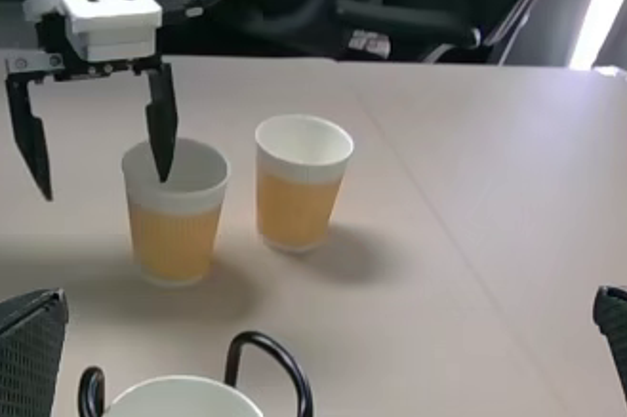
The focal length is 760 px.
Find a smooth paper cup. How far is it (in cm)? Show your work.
Position in the image: (176, 214)
Endpoints: (175, 159), (187, 284)
Size in pixels = √((187 − 175)² + (284 − 159)²) = 126 px
True size ≈ 8.7 cm
Depth = focal length × true size / size in pixels = 760 × 8.7 / 126 = 52.5 cm
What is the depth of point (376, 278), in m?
0.55
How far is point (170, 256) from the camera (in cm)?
49.9
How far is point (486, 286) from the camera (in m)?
0.55
